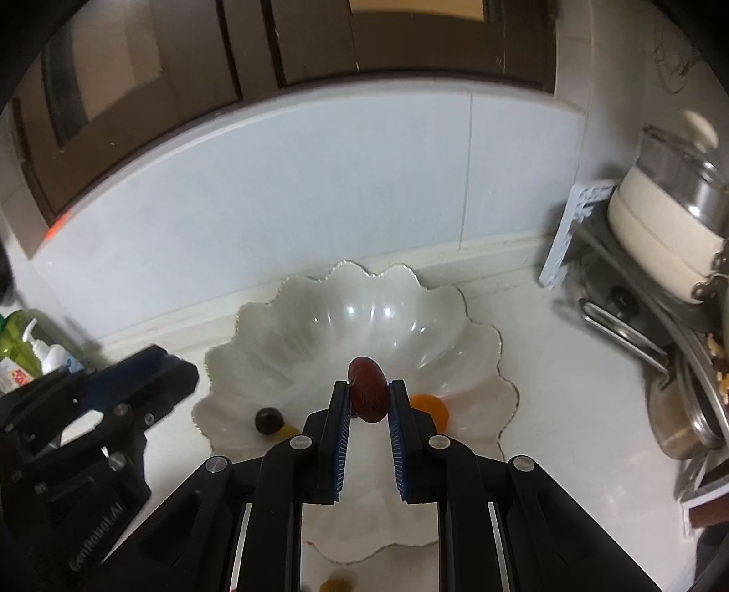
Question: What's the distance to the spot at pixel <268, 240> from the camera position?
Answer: 10.9 inches

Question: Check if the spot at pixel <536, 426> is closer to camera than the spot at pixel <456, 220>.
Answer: Yes

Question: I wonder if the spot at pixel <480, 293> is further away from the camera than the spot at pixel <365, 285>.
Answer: Yes

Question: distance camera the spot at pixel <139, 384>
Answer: 3.4 inches

